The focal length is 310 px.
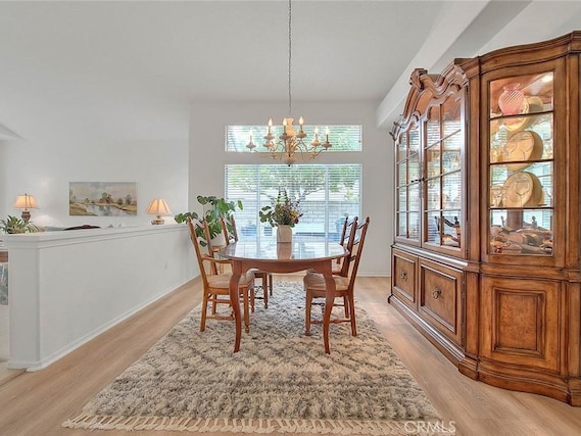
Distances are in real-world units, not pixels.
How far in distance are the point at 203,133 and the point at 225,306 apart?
324cm

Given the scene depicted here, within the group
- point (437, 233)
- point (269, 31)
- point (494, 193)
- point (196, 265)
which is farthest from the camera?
point (196, 265)

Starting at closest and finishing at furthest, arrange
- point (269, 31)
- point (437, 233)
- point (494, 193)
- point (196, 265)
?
1. point (494, 193)
2. point (437, 233)
3. point (269, 31)
4. point (196, 265)

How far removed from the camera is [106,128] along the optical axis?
6.53 metres

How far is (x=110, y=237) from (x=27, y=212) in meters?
5.59

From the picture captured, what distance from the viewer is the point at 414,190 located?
3.36 metres

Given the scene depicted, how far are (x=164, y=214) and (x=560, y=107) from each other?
6282mm

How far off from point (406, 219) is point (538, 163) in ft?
5.25

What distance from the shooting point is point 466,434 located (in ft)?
5.19

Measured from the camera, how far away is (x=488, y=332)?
6.87 feet

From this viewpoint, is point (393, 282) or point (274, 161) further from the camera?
point (274, 161)

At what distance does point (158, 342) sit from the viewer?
2600mm

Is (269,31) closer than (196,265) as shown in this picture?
Yes

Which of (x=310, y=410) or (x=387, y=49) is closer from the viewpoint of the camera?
(x=310, y=410)

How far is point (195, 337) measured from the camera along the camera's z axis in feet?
8.90

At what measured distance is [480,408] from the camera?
1794 mm

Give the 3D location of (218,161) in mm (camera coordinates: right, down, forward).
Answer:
(-1286, -992, 5500)

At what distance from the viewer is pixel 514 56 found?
2.02m

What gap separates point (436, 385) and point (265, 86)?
4.44 metres

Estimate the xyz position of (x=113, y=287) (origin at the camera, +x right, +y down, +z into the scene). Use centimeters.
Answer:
(-175, 69, 307)

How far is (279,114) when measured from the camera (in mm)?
5466

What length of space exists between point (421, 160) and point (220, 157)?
353 centimetres

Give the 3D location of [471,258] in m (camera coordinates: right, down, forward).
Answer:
(1.26, 0.29, 2.21)
